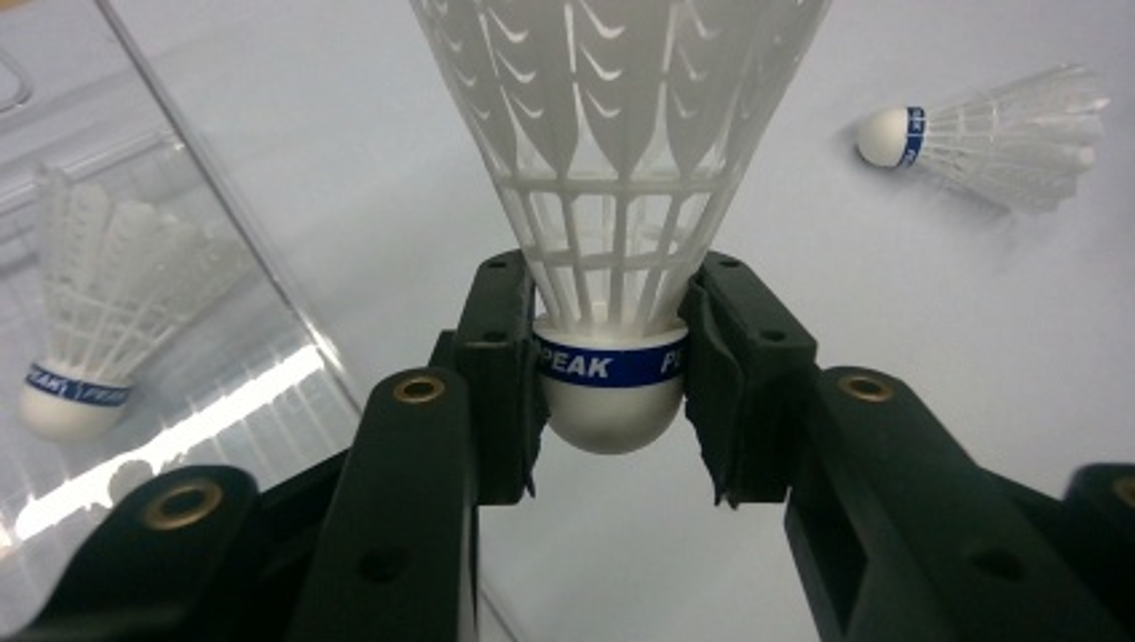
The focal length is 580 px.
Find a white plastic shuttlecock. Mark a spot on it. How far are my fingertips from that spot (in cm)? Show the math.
Where the fingertips would meet: at (619, 331), depth ≈ 11.2 cm
White plastic shuttlecock: at (1007, 140), depth ≈ 23.7 cm
Ahead = object depth − fingertip depth = 23.7 − 11.2 = 12.5 cm
Right of the fingertips ≈ 17.1 cm
Down from the fingertips ≈ -7.6 cm
Total distance = √(ahead² + right² + down²) = √(12.5² + 17.1² + (-7.6)²) = 22.5 cm
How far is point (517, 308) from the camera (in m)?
0.091
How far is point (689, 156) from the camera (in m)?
0.073
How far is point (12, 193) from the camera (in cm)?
21.7
